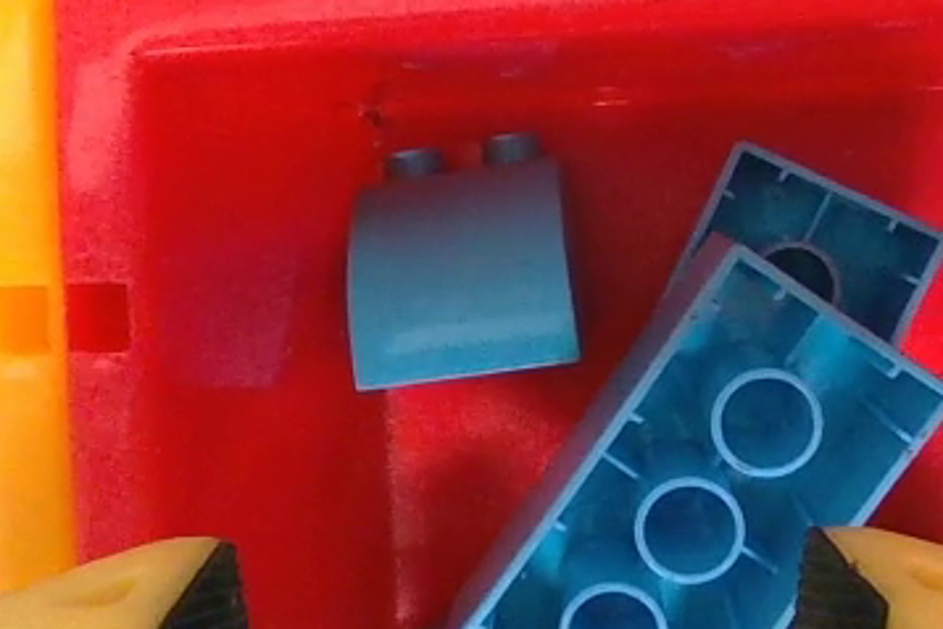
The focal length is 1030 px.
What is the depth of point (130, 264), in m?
0.101
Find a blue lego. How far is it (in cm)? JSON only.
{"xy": [759, 419], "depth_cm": 12.4}
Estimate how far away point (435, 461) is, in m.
0.172
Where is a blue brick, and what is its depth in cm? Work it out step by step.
Position in the image: (844, 243)
Endpoints: (711, 200), (923, 294)
Apparent size = √((923 - 711)² + (294 - 200)²) = 232 px
Actual size ≈ 3.1 cm
Depth = focal length × actual size / apparent size = 1030 × 3.1 / 232 = 13.8 cm
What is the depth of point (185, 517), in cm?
10.9
